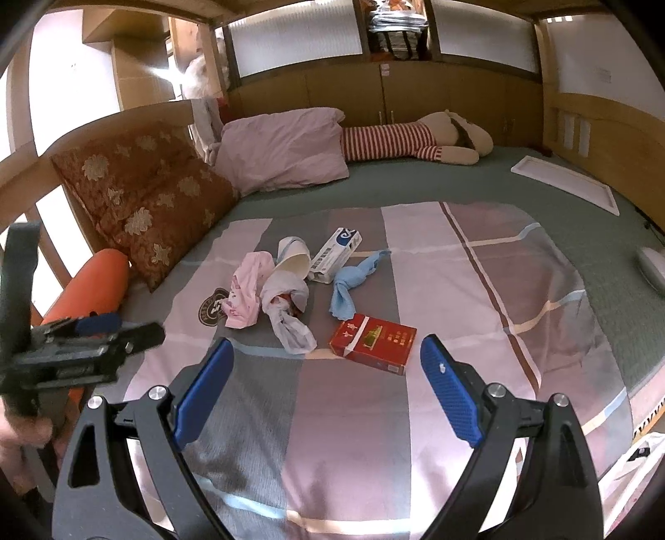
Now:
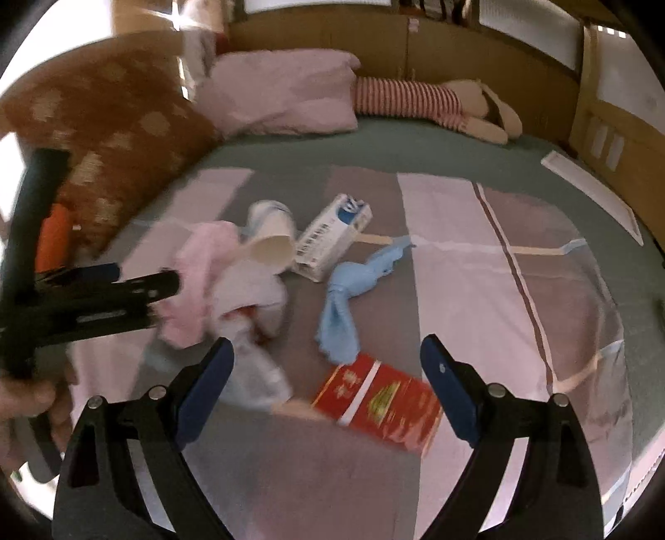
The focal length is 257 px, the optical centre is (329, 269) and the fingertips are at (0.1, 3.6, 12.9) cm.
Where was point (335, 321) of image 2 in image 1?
[340, 300]
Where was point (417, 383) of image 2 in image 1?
[394, 325]
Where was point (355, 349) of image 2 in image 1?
[353, 312]
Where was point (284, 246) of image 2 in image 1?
[304, 261]
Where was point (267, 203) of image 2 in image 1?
[289, 238]
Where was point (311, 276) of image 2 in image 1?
[323, 280]
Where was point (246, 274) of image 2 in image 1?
[282, 277]
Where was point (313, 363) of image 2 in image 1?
[328, 327]
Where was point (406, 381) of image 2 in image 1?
[386, 325]
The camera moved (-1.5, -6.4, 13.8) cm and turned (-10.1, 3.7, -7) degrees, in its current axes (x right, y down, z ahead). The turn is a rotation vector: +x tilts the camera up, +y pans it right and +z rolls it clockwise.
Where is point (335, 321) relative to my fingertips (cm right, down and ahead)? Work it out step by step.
Same point in image 1: (340, 300)
Lens distortion: small
With the camera's turn undone = (340, 300) rotated by (10.1, -3.7, 7) degrees = (322, 255)
Parallax in y = 255 - 321 = -66 px
Pixels from centre = 255 - 269 = -14 px
Depth = (focal length * move down - pixels from centre * move ahead) / parallax = (257 * (-6.4) - (-14) * 13.8) / (-66) = (-1644.8 - (-193.2)) / (-66) = -1451.6 / (-66) = 22.0 cm
Right of the camera = (x - centre x) * depth / focal length = (335 - 329) * 22.0 / 257 = 0.5 cm
Down from the camera = (y - centre y) * depth / focal length = (321 - 269) * 22.0 / 257 = 4.5 cm
Offset = (right, down, depth) - fingertips = (0.5, 4.5, 22.0) - (0.1, 3.6, 12.9) = (0.4, 0.9, 9.1) cm
Would the fingertips close on that exact spot? no
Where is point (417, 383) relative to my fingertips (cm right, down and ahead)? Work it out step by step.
Same point in image 1: (394, 325)
Lens distortion: too large to triangulate
Depth by eye ≈ 17.3 cm
Right of the camera ≈ 6.7 cm
Down from the camera ≈ 8.6 cm
Offset = (right, down, depth) - fingertips = (6.7, 8.6, 17.3) - (0.1, 3.6, 12.9) = (6.6, 5.0, 4.4) cm
Would the fingertips close on that exact spot? no
